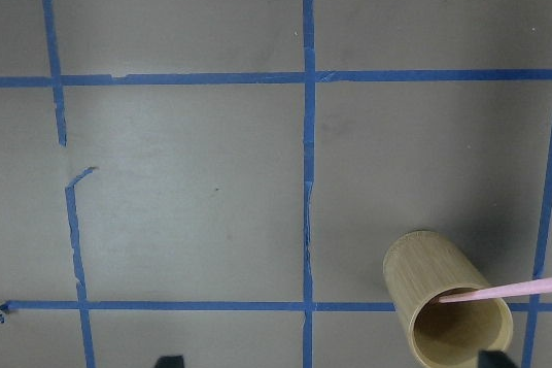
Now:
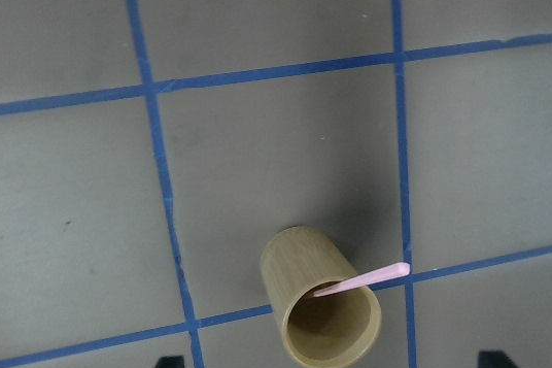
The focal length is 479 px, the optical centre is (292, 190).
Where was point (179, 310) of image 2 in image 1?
[299, 290]
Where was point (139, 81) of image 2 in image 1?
[302, 69]
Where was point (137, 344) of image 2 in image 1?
[255, 314]
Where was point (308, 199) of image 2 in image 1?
[442, 205]
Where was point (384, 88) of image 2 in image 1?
[543, 104]
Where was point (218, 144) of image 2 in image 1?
[364, 138]
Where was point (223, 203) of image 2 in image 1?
[359, 195]
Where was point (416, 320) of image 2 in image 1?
[534, 351]
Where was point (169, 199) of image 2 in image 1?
[309, 183]
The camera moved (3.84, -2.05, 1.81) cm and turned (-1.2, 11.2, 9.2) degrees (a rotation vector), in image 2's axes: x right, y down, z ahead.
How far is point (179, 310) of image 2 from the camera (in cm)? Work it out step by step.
Same point in image 1: (299, 290)
Lens distortion: small
Corrected for the turn = (299, 290) rotated by (1.2, -11.2, -9.2) degrees = (220, 286)
Shift in x = 220 − 179 = 41 px
Pixels from centre = 220 − 292 = -72 px
Depth = (focal length × move right − pixels from centre × move ahead) / shift = (479 × 3.84 − (-72) × 1.81) / 41 = (1839.36 − (-130.32)) / 41 = 1969.68 / 41 = 48.0 cm
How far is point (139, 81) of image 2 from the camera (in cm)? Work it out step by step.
Same point in image 1: (302, 69)
Lens distortion: small
Corrected for the turn = (302, 69) rotated by (1.2, -11.2, -9.2) degrees = (187, 63)
Shift in x = 187 − 139 = 48 px
Pixels from centre = 187 − 292 = -105 px
Depth = (focal length × move right − pixels from centre × move ahead) / shift = (479 × 3.84 − (-105) × 1.81) / 48 = (1839.36 − (-190.05)) / 48 = 2029.41 / 48 = 42.3 cm
